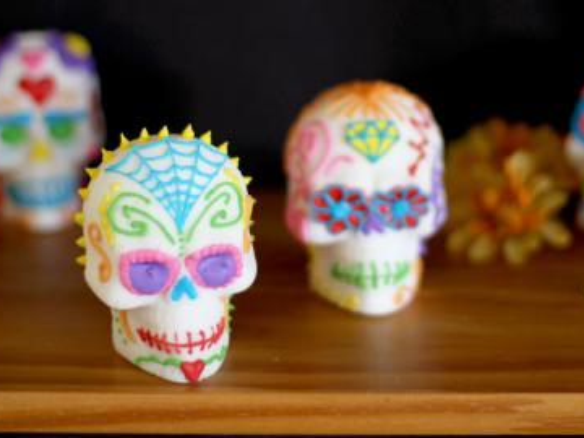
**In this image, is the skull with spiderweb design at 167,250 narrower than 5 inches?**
yep

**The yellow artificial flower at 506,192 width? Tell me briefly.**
Maybe 2.2 inches.

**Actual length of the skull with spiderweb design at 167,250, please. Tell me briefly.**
I'd guess 3.3 inches.

